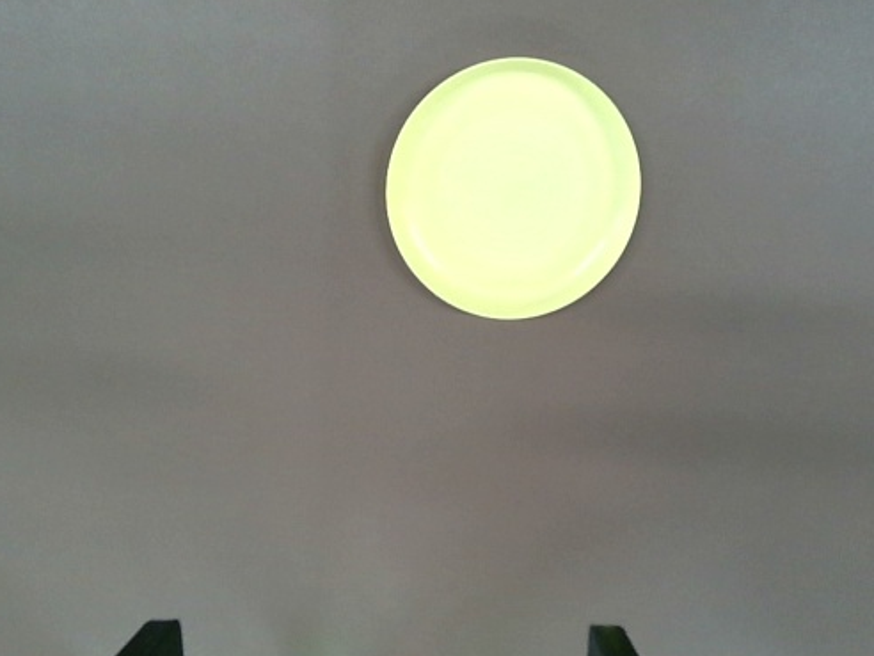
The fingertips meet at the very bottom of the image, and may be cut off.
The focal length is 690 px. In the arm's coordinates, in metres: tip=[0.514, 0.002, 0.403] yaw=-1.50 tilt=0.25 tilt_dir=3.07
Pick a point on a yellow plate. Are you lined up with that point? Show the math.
Yellow plate: at (514, 162)
Going straight down, the gripper lands at: (436, 288)
Gap right in the picture ≈ 0.057 m
Gap up in the picture ≈ 0.093 m
Picture right, in the arm's axes = (cos(yaw), sin(yaw)) = (cos(-1.50), sin(-1.50)) = (0.071, -0.997)
Picture up, in the arm's axes = (-sin(yaw), cos(yaw)) = (0.997, 0.071)
Move = gap right * picture right + gap up * picture up = 0.057 * (0.071, -0.997) + 0.093 * (0.997, 0.071) = (0.097, -0.050) m
Goal = tip + move = (0.514, 0.002) + (0.097, -0.050) = (0.611, -0.048) m
Length of the move = sqrt(0.097^2 + (-0.050)^2) = 0.109 m
Lined up (within 0.02 m)? 0.109 >= 0.02, so no
